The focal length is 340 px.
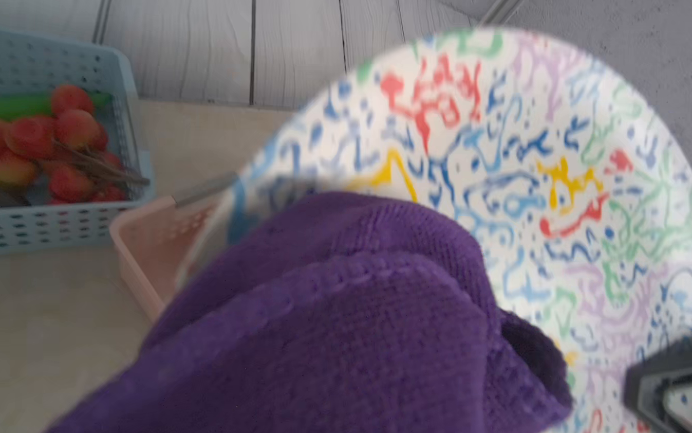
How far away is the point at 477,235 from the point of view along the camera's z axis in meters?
0.13

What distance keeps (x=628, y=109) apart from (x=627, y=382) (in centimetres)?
11.2

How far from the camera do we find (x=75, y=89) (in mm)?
366

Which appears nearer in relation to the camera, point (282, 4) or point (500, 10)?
point (282, 4)

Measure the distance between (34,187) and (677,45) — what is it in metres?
0.86

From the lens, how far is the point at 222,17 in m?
0.48

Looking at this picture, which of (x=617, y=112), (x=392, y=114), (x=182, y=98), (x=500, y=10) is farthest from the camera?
(x=500, y=10)

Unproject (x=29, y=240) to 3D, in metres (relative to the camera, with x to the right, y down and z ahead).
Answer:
(-0.289, 0.020, 0.315)

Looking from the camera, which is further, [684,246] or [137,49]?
[137,49]

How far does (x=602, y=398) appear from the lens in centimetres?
15.3

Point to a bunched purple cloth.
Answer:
(326, 364)

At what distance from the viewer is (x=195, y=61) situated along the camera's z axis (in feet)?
1.64

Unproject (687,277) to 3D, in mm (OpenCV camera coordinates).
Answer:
(158, 26, 159)

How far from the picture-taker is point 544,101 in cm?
12.2

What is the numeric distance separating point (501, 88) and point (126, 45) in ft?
1.60

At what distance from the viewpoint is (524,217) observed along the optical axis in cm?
13.6

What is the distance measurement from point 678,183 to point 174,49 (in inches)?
21.20

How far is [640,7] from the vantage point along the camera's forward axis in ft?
1.77
